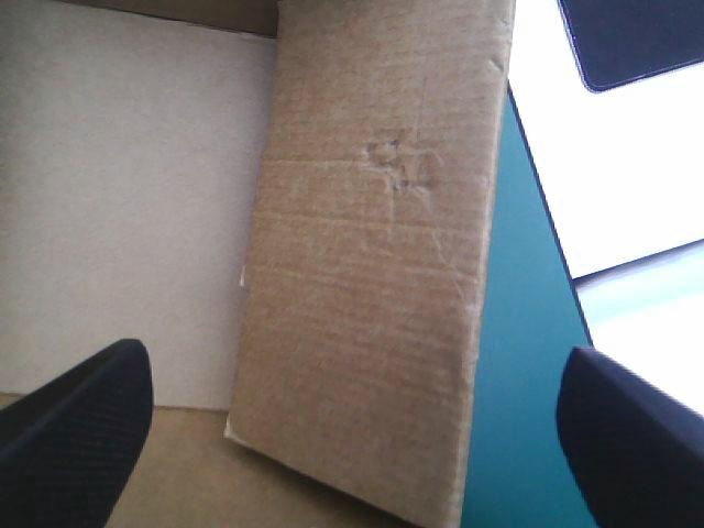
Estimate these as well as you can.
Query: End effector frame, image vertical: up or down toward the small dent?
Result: Up.
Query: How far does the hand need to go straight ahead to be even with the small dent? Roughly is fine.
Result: About 8 centimetres.
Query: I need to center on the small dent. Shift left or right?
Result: Right.
